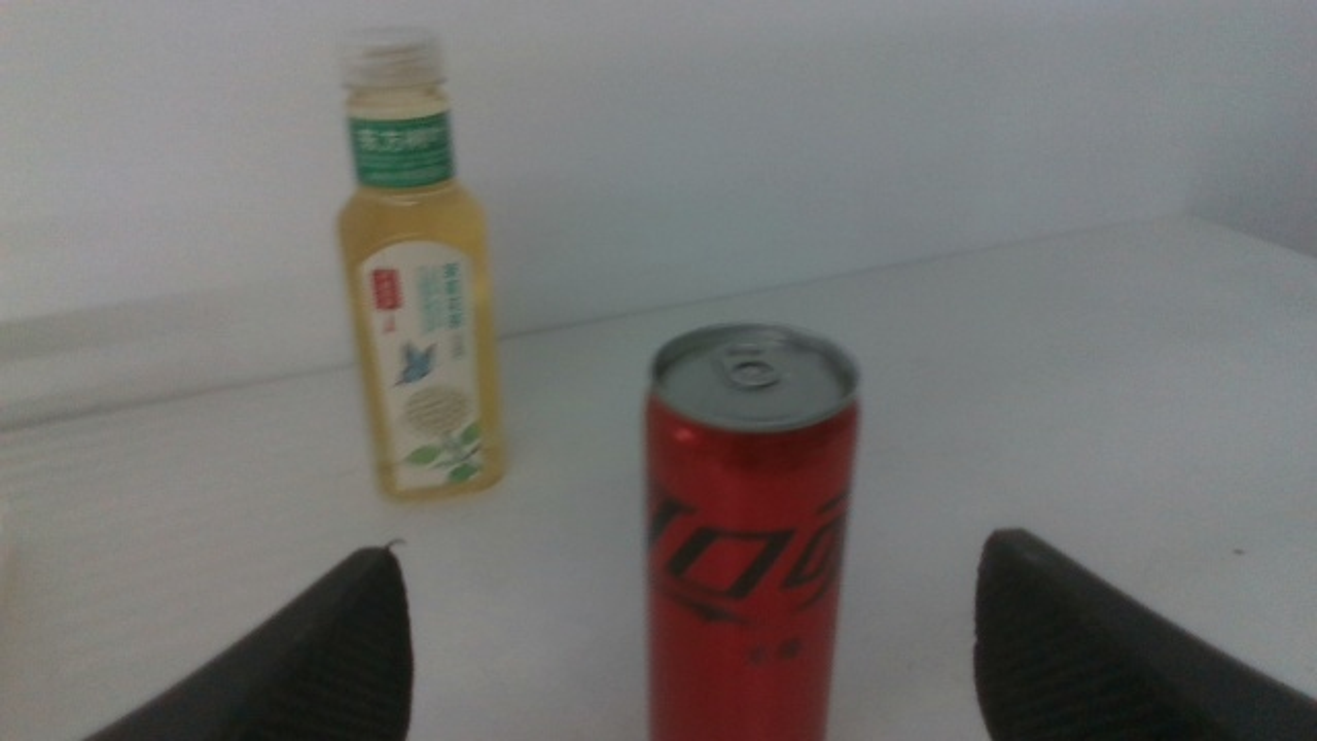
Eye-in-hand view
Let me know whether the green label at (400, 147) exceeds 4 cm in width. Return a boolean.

False

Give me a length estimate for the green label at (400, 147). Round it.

4 cm.

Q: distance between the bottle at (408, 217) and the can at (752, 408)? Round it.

21 cm.

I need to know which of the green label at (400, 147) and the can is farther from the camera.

The green label.

